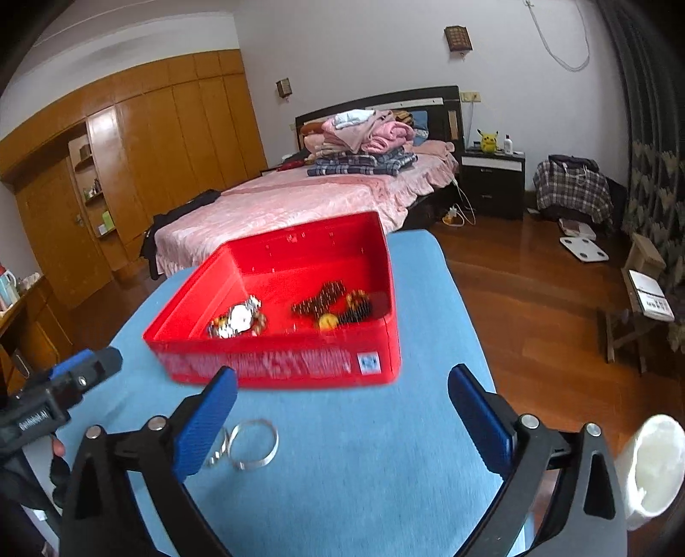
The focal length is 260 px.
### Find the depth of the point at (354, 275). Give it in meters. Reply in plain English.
The z-distance from the camera to the point at (354, 275) is 0.344 meters.

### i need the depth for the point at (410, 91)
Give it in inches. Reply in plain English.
From the viewpoint of this photo, the point at (410, 91) is 68.1 inches away.

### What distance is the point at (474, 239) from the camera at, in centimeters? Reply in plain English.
Seen from the camera, the point at (474, 239) lies at a depth of 142.6 centimeters.

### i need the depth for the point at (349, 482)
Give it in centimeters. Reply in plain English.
Looking through the camera, the point at (349, 482) is about 13.8 centimeters away.

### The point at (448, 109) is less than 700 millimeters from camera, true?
No

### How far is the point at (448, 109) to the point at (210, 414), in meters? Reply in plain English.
The point at (448, 109) and the point at (210, 414) are 2.361 meters apart.

